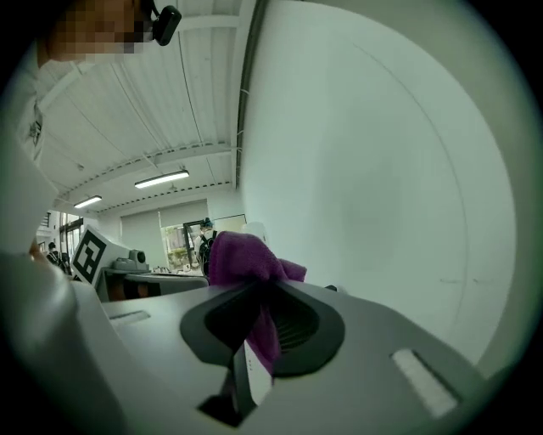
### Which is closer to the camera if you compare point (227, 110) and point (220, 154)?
point (227, 110)

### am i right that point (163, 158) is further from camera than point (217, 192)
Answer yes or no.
no

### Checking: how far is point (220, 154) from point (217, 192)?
1.96m

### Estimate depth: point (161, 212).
3.45m

